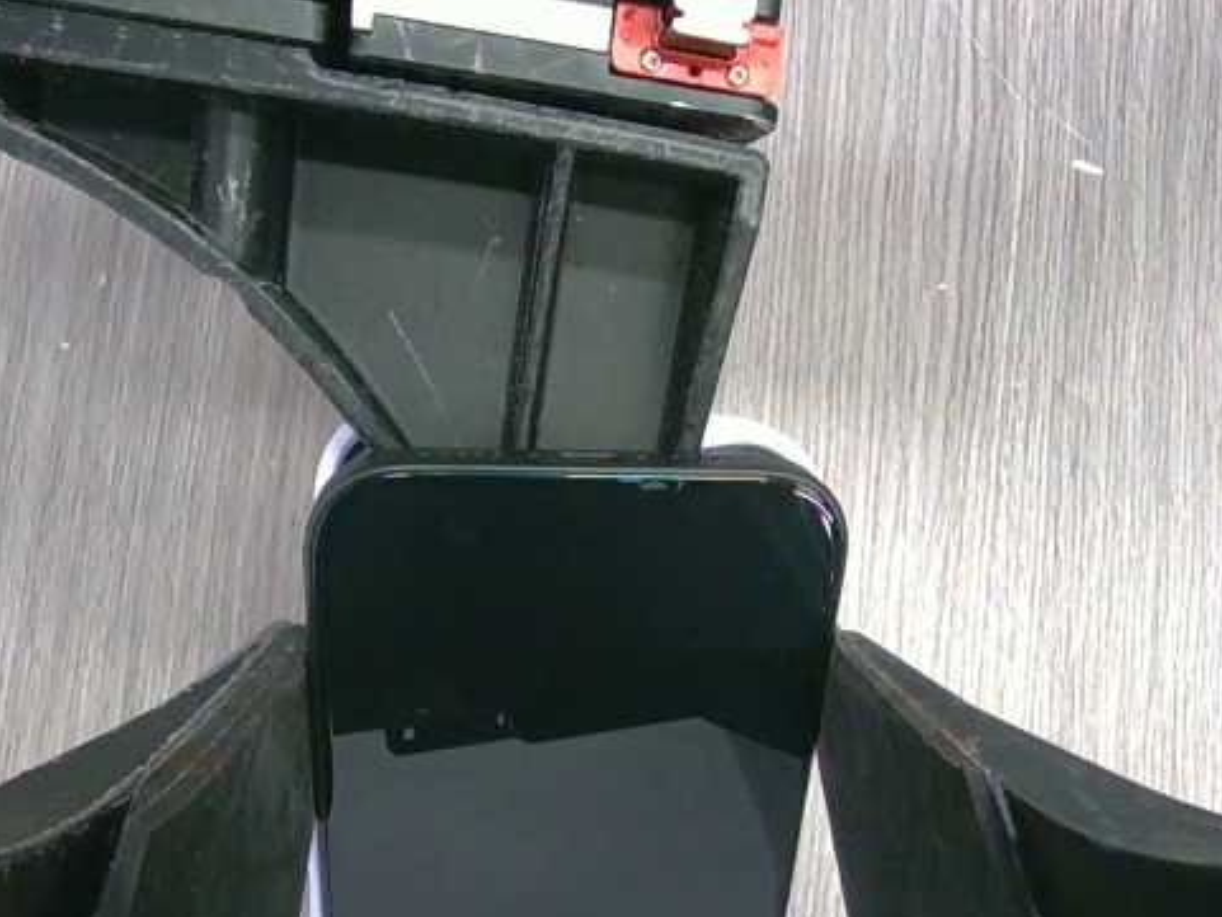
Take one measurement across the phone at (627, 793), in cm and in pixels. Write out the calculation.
Actual size ≈ 6.7 cm
Endpoints: (323, 793), (804, 793)
Apparent size = 804 - 323 = 481 px
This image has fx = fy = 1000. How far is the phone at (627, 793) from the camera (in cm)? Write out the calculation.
Depth = focal length × actual size / apparent size = 1000 × 6.7 / 481 = 13.9 cm
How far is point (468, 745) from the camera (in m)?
0.133
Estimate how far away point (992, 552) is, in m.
0.266
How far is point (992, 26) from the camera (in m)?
0.282
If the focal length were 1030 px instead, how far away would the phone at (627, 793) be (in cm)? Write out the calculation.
Depth = focal length × actual size / apparent size = 1030 × 6.7 / 481 = 14.3 cm
